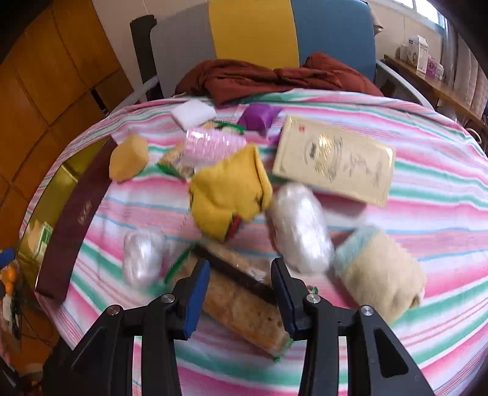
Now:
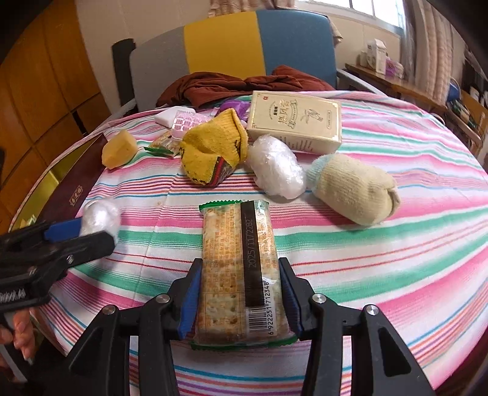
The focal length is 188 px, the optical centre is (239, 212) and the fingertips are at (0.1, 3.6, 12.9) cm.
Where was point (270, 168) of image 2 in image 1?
[293, 237]
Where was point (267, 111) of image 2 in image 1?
[302, 150]
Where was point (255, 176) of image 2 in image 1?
[275, 235]
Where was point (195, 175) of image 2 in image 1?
[206, 229]
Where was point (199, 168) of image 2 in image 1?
[211, 224]
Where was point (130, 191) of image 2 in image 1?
[138, 220]
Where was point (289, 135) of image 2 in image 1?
[325, 189]
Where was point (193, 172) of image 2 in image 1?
[204, 226]
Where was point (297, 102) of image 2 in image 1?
[342, 141]
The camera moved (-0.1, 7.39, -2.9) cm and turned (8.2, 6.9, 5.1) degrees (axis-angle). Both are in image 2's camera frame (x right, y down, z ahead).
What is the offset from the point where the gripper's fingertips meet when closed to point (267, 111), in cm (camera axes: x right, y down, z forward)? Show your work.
In image 1: (302, 150)
Lens distortion: too large to triangulate
Depth by eye ≈ 17.3 cm
Right of the camera ≈ 3.0 cm
Down from the camera ≈ -10.5 cm
Offset = (right, down, depth) - fingertips = (3.0, -10.5, 17.3) - (0.1, 3.6, 12.9) = (2.9, -14.1, 4.4) cm
Between the fingers? no
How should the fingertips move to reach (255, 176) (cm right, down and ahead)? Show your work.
In image 1: (275, 235)
Lens distortion: small
With the camera's turn undone = (275, 235) rotated by (-8.2, -6.9, -5.1) degrees = (256, 260)
Shift in y = 260 - 176 = 84 px
Pixels from centre = 260 - 212 = 48 px
Depth = (focal length * move down - pixels from centre * move ahead) / shift = (188 * 7.39 - 48 * (-2.9)) / 84 = (1389.32 - (-139.2)) / 84 = 1528.52 / 84 = 18.2 cm
Right of the camera = (x - centre x) * depth / focal length = (255 - 239) * 18.2 / 188 = 1.5 cm
Down from the camera = (y - centre y) * depth / focal length = (176 - 212) * 18.2 / 188 = -3.5 cm
Offset = (right, down, depth) - fingertips = (1.5, -3.5, 18.2) - (0.1, 3.6, 12.9) = (1.4, -7.1, 5.3) cm
Between the fingers? no
